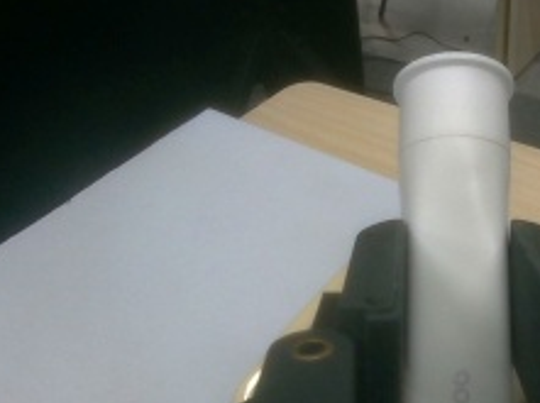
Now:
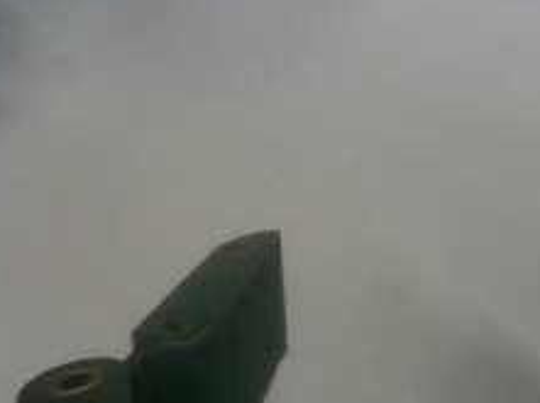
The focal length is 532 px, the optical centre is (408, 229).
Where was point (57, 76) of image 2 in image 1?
out of view
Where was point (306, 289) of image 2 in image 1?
out of view
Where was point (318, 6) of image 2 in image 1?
out of view
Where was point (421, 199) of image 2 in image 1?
out of view
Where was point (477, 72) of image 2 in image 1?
out of view
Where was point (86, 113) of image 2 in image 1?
out of view
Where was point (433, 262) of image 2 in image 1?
out of view
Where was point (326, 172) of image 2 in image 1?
out of view
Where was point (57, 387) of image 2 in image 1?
on the gripper
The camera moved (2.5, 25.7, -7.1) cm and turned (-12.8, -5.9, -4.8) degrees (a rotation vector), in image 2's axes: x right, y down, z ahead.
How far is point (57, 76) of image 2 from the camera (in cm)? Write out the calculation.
Match in image 1: out of view, so can't triangulate
Estimated depth ≈ 22.4 cm
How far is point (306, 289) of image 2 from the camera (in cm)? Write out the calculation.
Match in image 1: out of view, so can't triangulate
Estimated depth ≈ 15.6 cm
